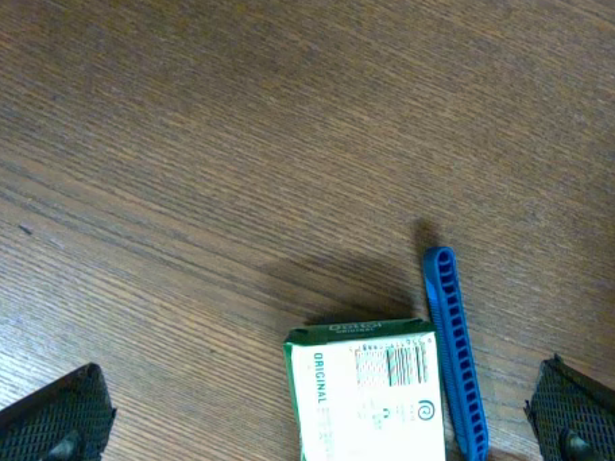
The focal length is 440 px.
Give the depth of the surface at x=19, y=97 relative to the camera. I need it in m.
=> 0.185 m
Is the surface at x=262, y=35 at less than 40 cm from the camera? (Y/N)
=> Y
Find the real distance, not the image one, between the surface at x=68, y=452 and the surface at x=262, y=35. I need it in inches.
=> 6.3 in
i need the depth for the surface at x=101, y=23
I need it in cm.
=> 18.4 cm
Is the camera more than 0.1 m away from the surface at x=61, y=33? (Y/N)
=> Y
